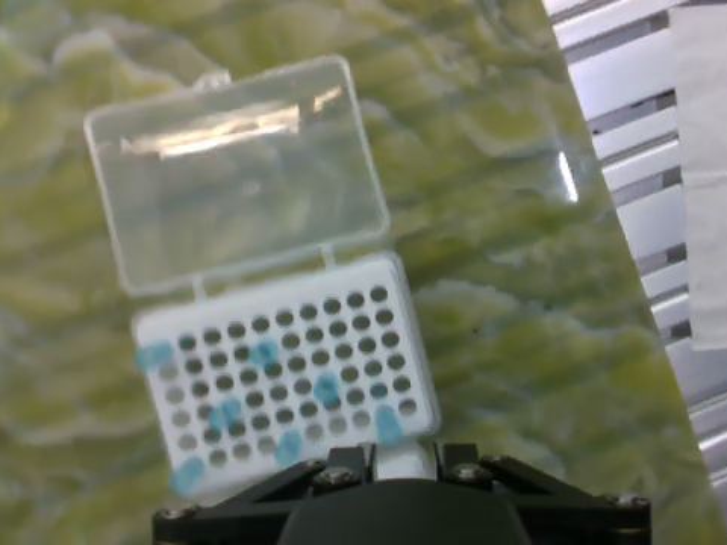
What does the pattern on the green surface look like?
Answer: Marble-like, with pale swirls
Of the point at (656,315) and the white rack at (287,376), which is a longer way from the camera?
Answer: The point at (656,315) is further away.
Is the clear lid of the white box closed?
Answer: No, it's open.
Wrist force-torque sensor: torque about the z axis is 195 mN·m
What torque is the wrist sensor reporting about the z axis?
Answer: The wrist sensor reports a torque of 195 mN·m about the z axis.
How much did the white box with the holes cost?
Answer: I can't tell its price from the photo.
